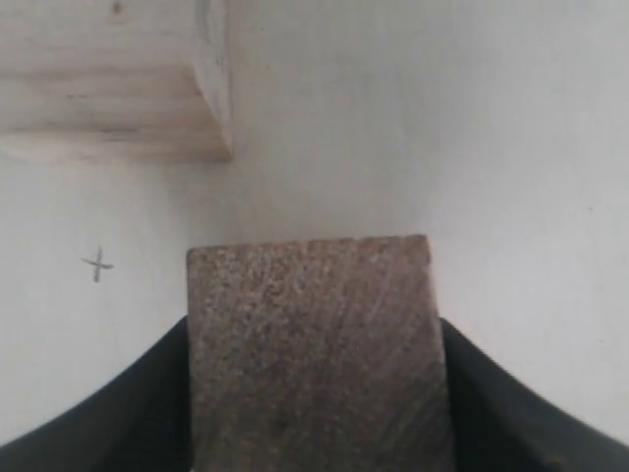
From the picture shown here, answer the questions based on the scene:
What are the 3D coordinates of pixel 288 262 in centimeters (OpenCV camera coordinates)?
(-0.5, 0.8, 9.1)

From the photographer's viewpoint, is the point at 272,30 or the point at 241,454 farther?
the point at 272,30

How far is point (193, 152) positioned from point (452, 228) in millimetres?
79

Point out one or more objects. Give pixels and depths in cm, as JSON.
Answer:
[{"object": "small pencilled cross", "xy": [96, 264], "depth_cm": 14.1}, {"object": "smaller cube", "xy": [310, 296], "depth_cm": 9.0}]

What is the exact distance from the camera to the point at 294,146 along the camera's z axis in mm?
148

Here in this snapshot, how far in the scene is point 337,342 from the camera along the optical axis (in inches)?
3.50

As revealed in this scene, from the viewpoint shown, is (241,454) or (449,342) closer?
(241,454)

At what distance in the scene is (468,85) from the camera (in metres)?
0.151

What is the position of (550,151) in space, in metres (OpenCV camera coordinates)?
(0.072, -0.020, 0.149)

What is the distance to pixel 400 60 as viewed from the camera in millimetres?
152

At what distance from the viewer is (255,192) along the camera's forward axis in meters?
0.146

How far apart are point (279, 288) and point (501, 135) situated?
95mm

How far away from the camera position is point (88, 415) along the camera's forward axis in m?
0.074

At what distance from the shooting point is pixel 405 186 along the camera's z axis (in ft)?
0.481

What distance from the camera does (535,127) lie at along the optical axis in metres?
0.149

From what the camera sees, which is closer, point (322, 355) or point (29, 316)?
point (322, 355)

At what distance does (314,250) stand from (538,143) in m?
0.094
